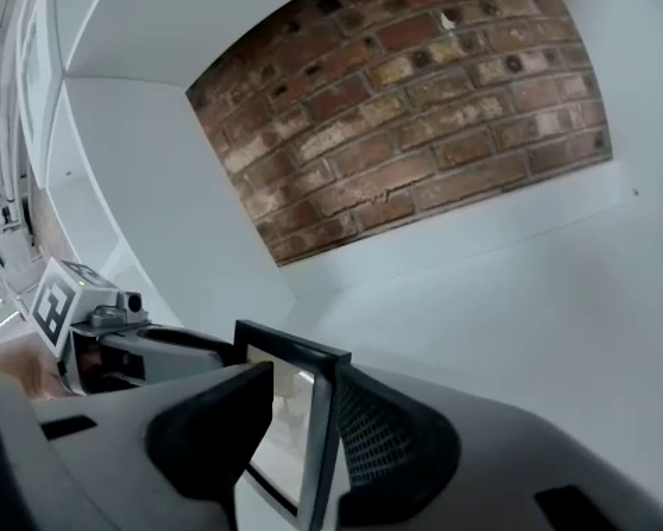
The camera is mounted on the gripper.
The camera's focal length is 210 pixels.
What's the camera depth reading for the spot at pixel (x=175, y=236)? 22.7 cm
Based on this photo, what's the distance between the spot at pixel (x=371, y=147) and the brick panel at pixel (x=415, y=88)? 13.4 cm
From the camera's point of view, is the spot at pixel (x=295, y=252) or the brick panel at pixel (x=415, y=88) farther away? The spot at pixel (x=295, y=252)
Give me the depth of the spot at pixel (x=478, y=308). 24.3 cm
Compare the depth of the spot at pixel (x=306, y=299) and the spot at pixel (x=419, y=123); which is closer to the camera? The spot at pixel (x=419, y=123)
